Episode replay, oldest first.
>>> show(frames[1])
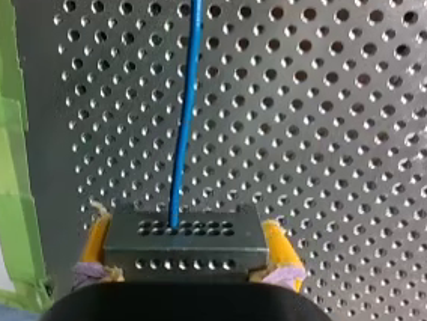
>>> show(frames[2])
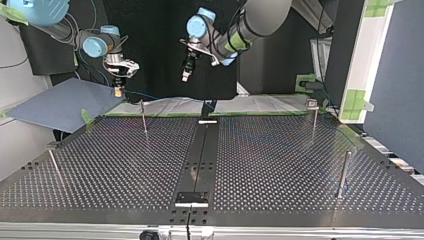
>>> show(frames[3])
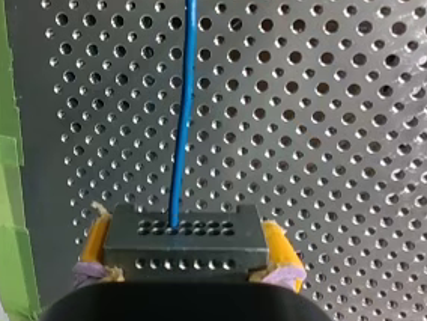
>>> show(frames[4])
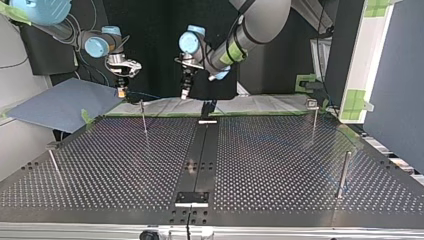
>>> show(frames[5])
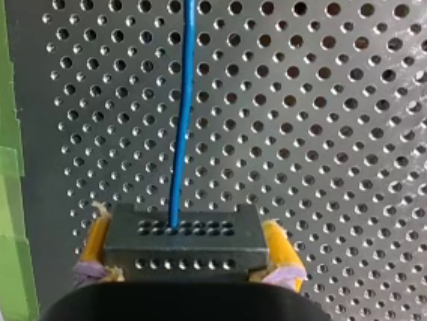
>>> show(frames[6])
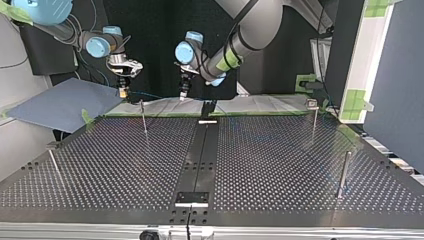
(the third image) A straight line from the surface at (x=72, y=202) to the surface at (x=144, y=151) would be 3.4 in long.
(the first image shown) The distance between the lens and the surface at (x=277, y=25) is 11.8 in.
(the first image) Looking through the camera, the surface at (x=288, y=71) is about 12.3 in away.
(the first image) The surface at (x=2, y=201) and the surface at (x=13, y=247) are 2.2 in apart.
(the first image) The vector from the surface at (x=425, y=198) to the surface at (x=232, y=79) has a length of 6.6 in.
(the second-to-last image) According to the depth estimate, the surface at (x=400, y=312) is 15.2 in from the camera.
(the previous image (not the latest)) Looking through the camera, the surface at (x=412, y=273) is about 14.5 in away.
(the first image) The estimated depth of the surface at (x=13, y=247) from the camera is 16.9 in.
